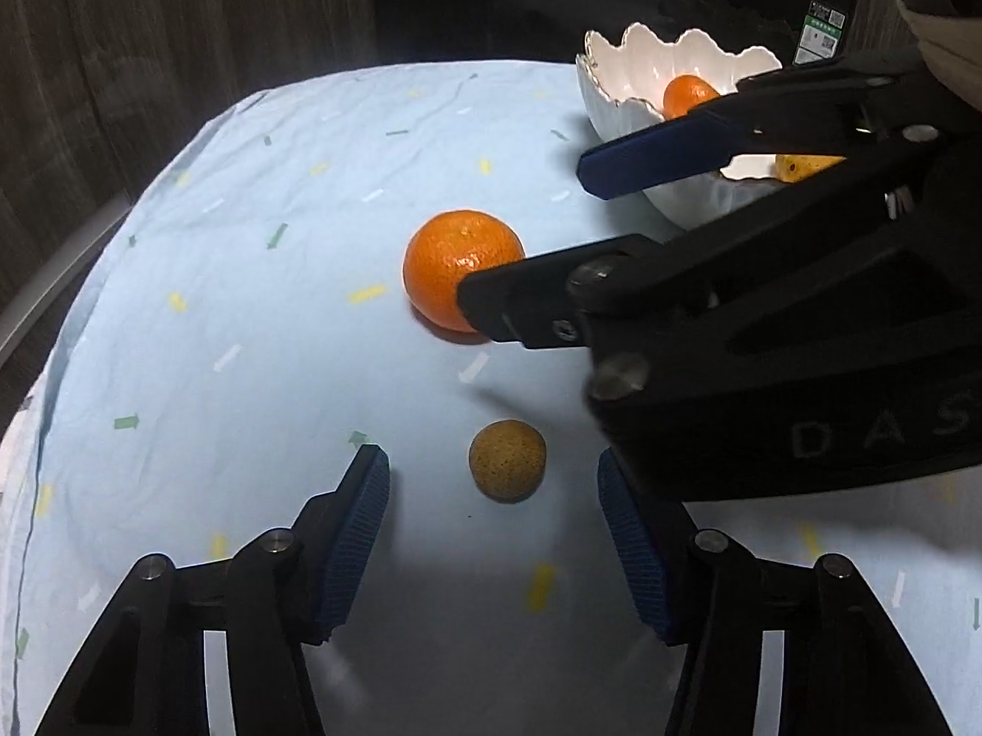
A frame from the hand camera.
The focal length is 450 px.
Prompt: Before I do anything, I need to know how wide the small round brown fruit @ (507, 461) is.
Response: A gripper closing on the small round brown fruit @ (507, 461) needs an opening of about 2.2 centimeters.

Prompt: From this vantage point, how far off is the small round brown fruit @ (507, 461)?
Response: In camera coordinates, the small round brown fruit @ (507, 461) has a depth of 12.0 centimeters.

